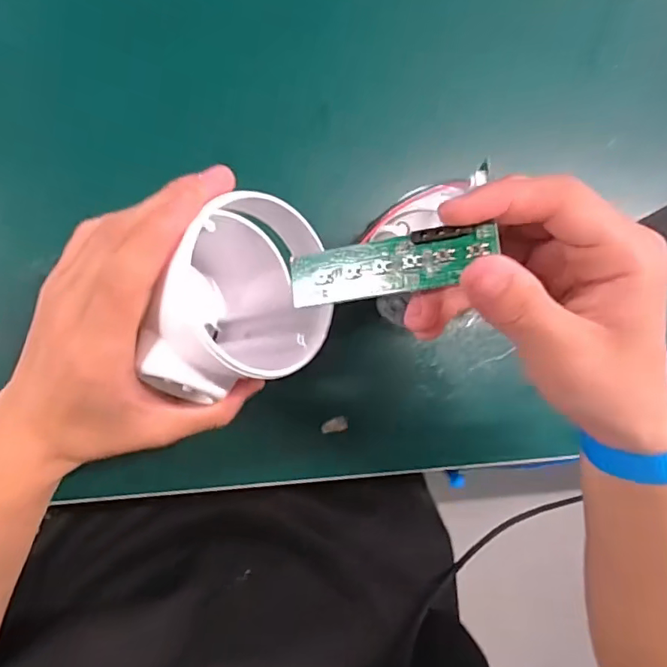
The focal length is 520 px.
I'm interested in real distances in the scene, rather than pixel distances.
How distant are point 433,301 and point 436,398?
0.501 ft

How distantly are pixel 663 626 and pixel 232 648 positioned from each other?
249 mm

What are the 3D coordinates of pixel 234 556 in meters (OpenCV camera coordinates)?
(-0.068, 0.154, 0.362)

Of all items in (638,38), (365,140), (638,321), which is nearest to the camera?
(638,321)

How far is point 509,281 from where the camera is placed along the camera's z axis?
0.569ft

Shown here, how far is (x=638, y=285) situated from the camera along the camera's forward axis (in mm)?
182

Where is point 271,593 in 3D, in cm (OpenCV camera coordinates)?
(-4.2, 17.6, 35.6)

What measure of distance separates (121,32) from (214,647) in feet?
1.49

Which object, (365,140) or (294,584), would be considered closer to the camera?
(294,584)

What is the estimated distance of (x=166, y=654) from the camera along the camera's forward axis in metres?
0.33

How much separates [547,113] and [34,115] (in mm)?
407

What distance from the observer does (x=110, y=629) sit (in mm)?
325

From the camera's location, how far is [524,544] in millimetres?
437

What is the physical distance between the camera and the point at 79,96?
41.6cm

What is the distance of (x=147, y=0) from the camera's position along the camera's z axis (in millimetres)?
408

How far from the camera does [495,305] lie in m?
0.18

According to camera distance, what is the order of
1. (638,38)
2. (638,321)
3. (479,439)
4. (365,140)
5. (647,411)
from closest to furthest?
(638,321) < (647,411) < (479,439) < (638,38) < (365,140)

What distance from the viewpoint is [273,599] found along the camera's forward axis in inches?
13.96

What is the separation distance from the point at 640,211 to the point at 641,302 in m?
0.24

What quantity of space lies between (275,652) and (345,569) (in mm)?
67

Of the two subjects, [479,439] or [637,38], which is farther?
[637,38]

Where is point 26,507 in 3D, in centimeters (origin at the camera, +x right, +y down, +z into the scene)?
(-14.5, 8.2, 24.8)

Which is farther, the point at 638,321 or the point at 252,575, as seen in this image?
the point at 252,575
